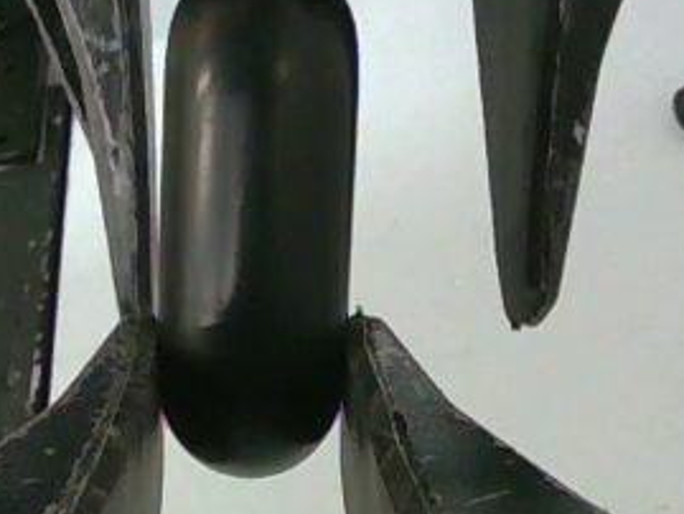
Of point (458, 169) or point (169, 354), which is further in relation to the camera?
point (458, 169)

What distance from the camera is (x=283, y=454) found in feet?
0.434

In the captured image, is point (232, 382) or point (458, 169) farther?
point (458, 169)

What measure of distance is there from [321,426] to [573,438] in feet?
0.945

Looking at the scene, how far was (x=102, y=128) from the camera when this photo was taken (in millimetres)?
151

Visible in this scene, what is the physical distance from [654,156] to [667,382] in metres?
0.094

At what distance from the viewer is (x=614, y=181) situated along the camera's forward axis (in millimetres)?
445

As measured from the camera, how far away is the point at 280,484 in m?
0.418

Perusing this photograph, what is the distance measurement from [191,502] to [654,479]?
17.0 centimetres

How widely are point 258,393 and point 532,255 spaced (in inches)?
2.20

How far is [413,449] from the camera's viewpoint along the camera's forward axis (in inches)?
3.82

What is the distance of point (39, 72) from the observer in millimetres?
517

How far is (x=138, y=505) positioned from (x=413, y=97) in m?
0.392

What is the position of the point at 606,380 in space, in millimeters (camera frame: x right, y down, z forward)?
(96, 45, 412)

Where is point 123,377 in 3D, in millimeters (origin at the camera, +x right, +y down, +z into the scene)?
(-23, 13, 115)

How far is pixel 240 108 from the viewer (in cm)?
12.2

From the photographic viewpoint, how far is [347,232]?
130 millimetres

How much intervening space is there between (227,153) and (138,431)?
1.33 inches

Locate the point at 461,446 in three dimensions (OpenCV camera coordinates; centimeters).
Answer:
(1.0, 1.7, 9.9)

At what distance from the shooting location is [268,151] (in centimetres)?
12.2
